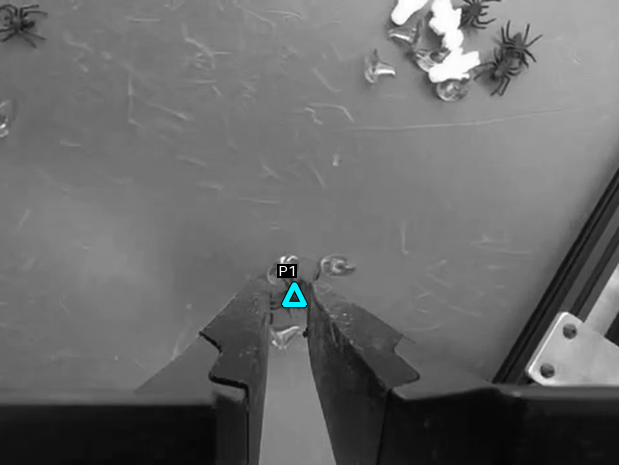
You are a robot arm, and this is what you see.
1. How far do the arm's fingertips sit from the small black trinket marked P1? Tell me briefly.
About 0.178 m.
